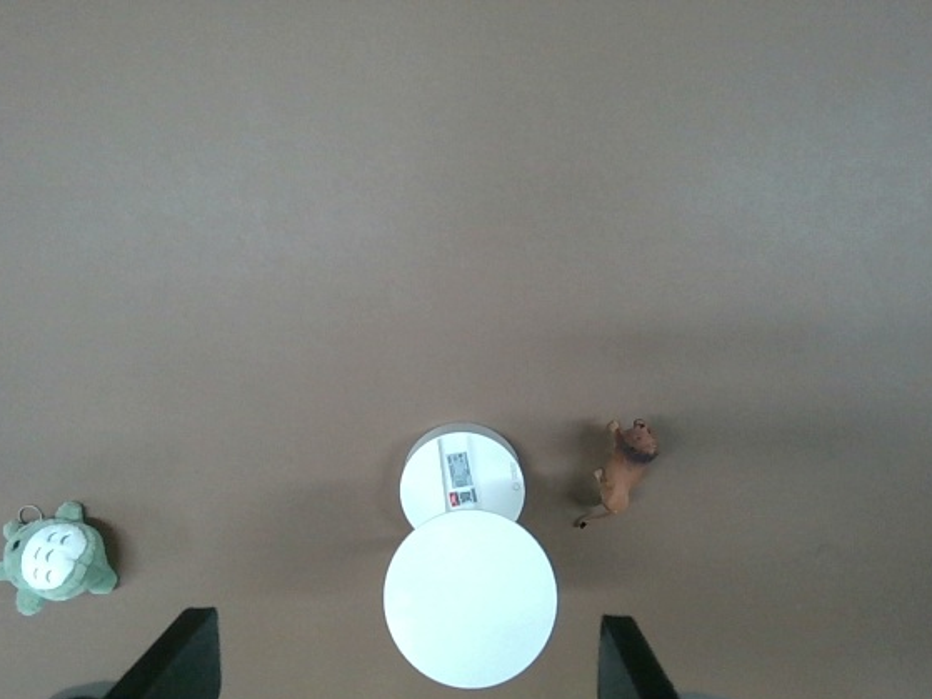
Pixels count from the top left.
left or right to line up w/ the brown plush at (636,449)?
Easy: right.
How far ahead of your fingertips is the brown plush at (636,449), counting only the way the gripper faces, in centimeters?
Close to 40.0 cm.
